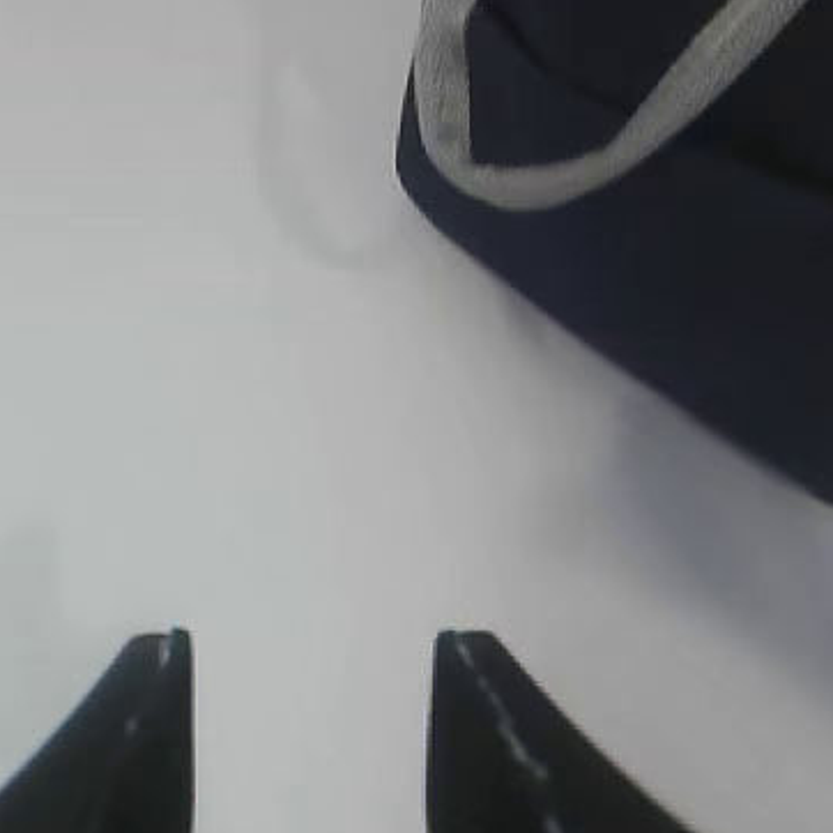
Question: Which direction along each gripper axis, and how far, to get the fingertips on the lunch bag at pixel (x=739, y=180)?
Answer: right by 12.0 centimetres, up by 2.4 centimetres, forward by 21.9 centimetres

